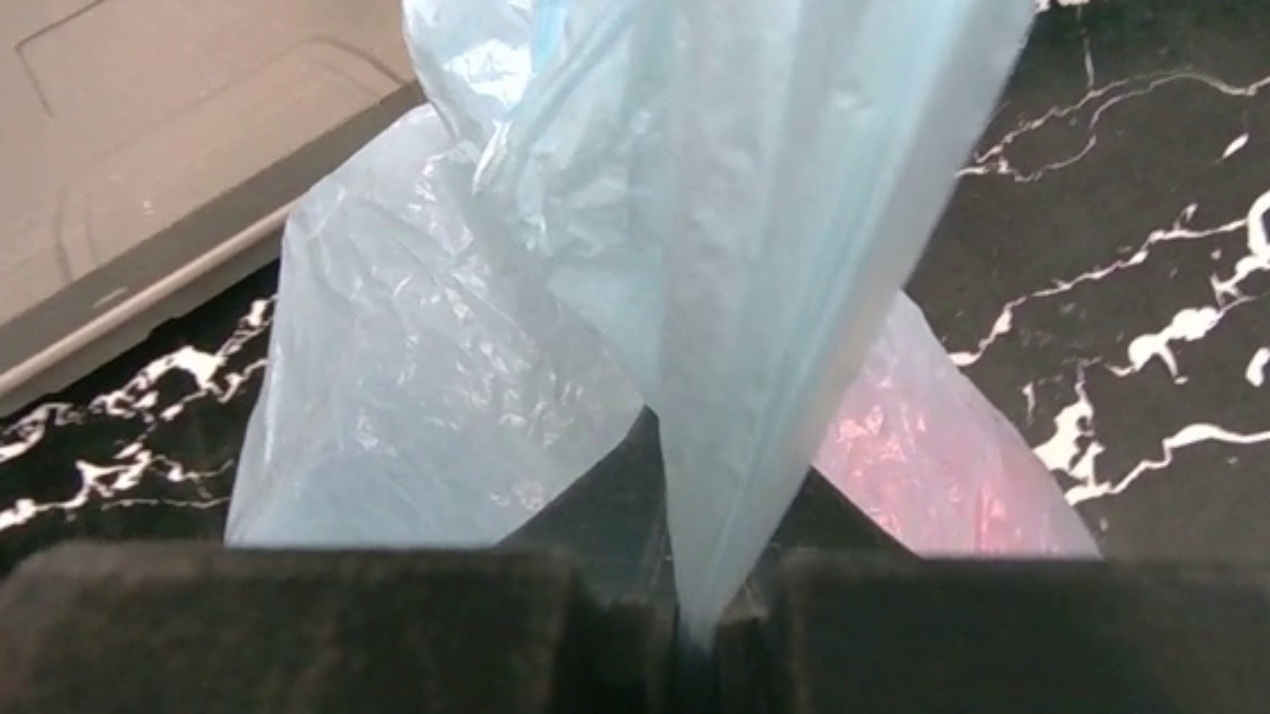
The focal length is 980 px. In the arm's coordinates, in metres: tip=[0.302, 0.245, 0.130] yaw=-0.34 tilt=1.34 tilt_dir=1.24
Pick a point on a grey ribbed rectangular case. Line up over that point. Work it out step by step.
Grey ribbed rectangular case: at (59, 132)
Where the gripper would land: (717, 532)
Offset right in the picture ≈ -0.170 m
Offset up in the picture ≈ 0.095 m
Picture right, in the arm's axes = (cos(yaw), sin(yaw)) = (cos(-0.34), sin(-0.34)) = (0.943, -0.333)
Picture up, in the arm's axes = (-sin(yaw), cos(yaw)) = (0.333, 0.943)
Move = offset right * picture right + offset up * picture up = -0.170 * (0.943, -0.333) + 0.095 * (0.333, 0.943) = (-0.129, 0.146) m
Target = tip + move = (0.302, 0.245) + (-0.129, 0.146) = (0.173, 0.391) m
Distance to move = sqrt((-0.129)^2 + 0.146^2) = 0.195 m
Already lined up (within 0.02 m)? 0.195 >= 0.02, so no
